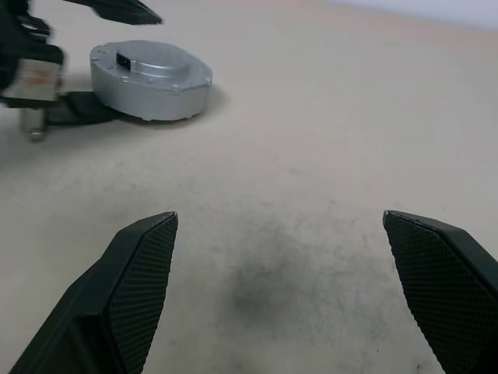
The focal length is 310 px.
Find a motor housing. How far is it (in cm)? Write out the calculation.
Position in the image: (152, 79)
Opposite edges: (91, 73), (210, 88)
Span in pixels = sqrt((210 - 91)**2 + (88 - 73)**2) = 120 px
True span ~ 8.5 cm
Distance from the camera = focal length * true span / span in pixels = 310 * 8.5 / 120 = 22.0 cm
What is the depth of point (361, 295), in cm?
14.4
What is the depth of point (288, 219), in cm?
17.5
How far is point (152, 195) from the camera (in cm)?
17.9
